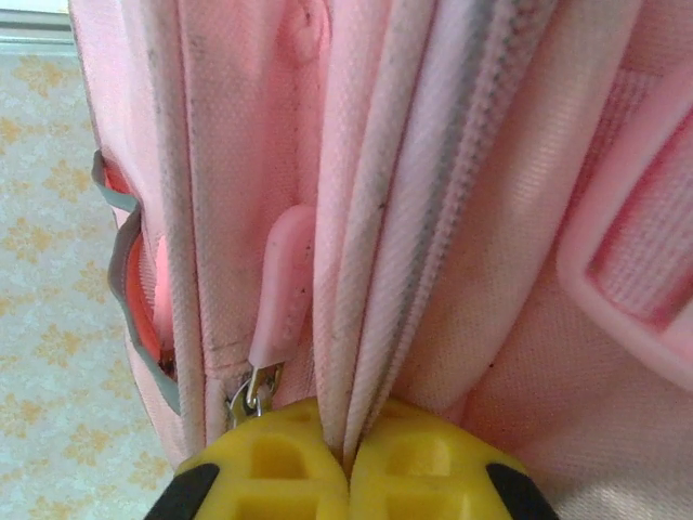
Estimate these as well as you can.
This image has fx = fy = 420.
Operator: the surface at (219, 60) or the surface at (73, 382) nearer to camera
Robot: surface at (219, 60)
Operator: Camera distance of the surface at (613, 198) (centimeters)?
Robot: 6.2
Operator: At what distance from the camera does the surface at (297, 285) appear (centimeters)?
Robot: 8.1
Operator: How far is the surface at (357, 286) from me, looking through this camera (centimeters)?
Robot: 6.5
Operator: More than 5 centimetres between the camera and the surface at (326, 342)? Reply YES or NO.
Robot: YES
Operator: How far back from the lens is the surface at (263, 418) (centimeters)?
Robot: 7.8
